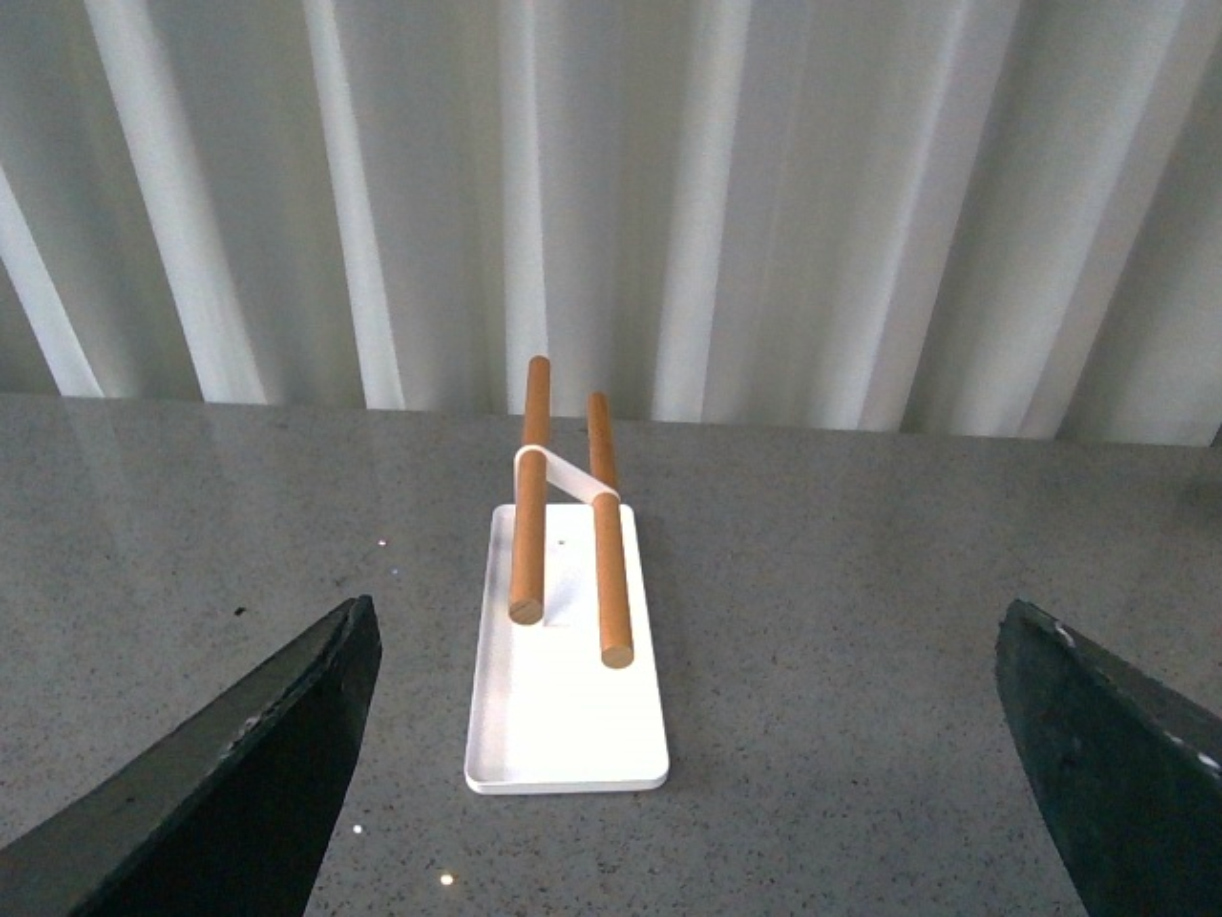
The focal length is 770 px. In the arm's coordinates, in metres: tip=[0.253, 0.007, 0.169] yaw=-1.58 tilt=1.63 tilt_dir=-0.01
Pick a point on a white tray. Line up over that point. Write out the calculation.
White tray: at (564, 717)
Going straight down, the gripper lands: below the image
Gap right in the image ≈ -0.027 m
Gap up in the image ≈ 0.236 m
Image right, in the arm's axes = (cos(yaw), sin(yaw)) = (cos(-1.58), sin(-1.58)) = (-0.009, -1.000)
Image up, in the arm's axes = (-sin(yaw), cos(yaw)) = (1.000, -0.009)
Move = gap right × image right + gap up × image up = -0.027 × (-0.009, -1.000) + 0.236 × (1.000, -0.009) = (0.236, 0.025) m
Target = tip + move = (0.253, 0.007) + (0.236, 0.025) = (0.489, 0.032) m
Distance to move = √(0.236² + 0.025²) = 0.237 m
Already lined up (within 0.02 m)? 0.237 ≥ 0.02, so no
